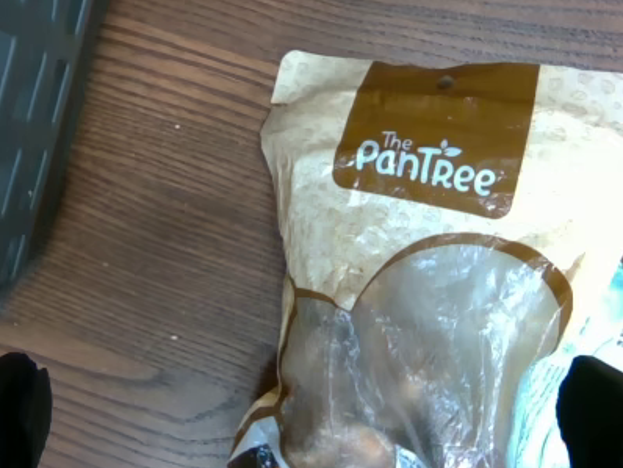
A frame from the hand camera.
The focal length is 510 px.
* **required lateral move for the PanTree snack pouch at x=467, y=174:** right
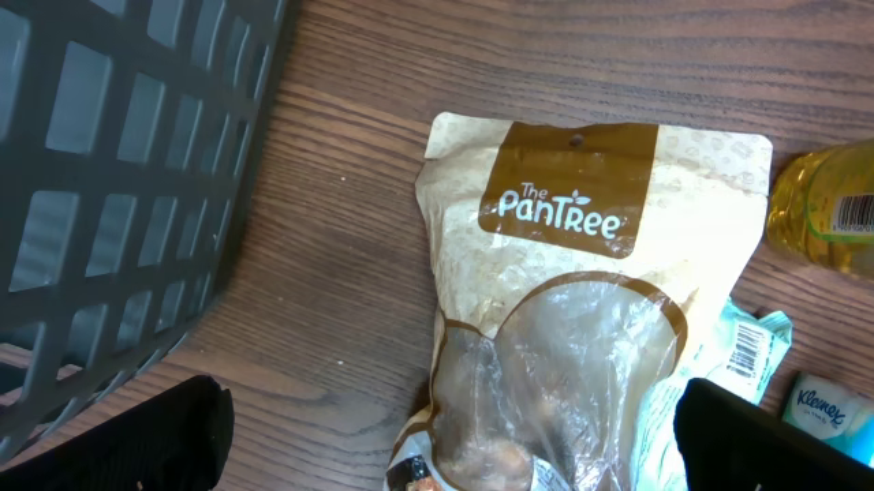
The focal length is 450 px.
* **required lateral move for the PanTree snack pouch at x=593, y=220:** right
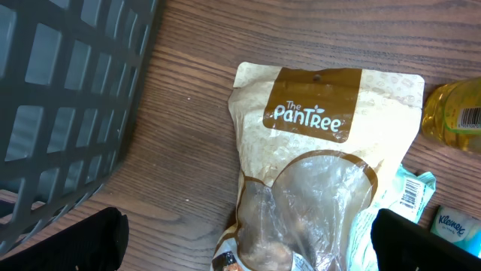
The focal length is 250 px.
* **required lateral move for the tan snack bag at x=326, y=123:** right
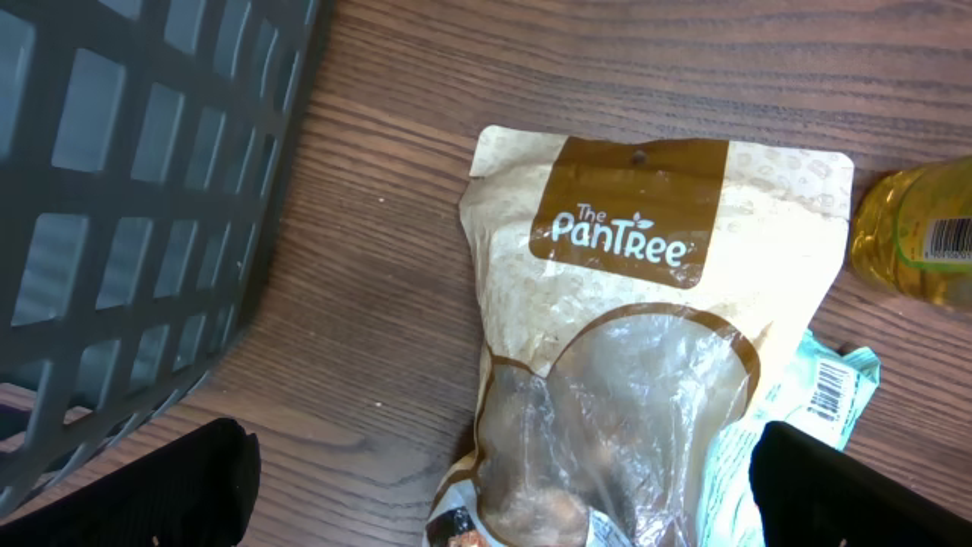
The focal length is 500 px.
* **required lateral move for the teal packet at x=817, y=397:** right
